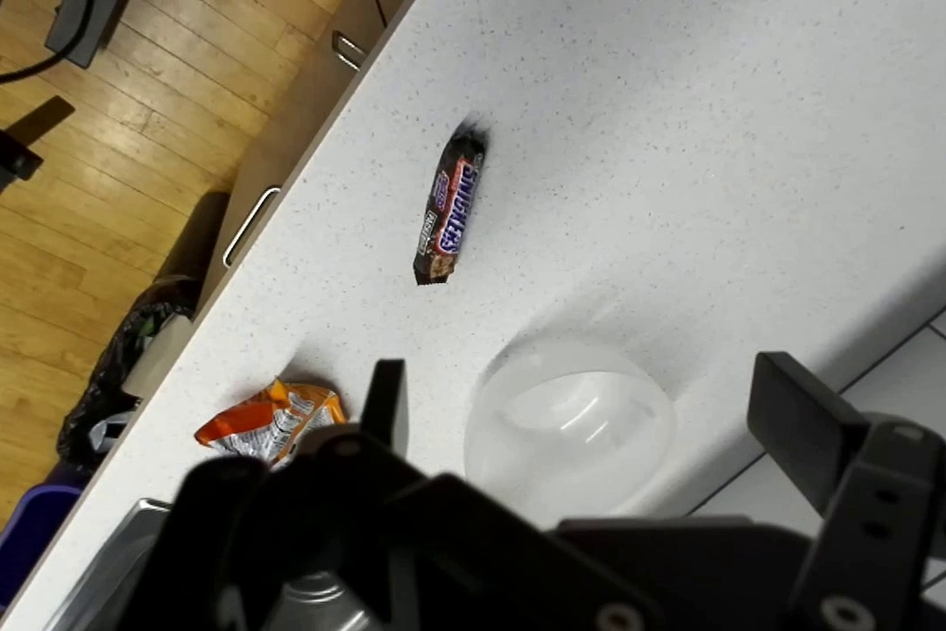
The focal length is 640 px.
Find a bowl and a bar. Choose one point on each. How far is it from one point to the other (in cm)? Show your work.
Bowl: at (572, 429), depth ≈ 67.3 cm
Bar: at (451, 208), depth ≈ 48.4 cm
Difference in the image plane ≈ 23.6 cm
Depth difference = 67.3 − 48.4 = 18.9 cm
Distance = √(difference in the image plane² + depth difference²) = √(23.6² + 18.9²) = 30.2 cm
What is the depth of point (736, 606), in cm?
8.3
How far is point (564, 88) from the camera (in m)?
0.475
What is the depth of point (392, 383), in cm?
14.2
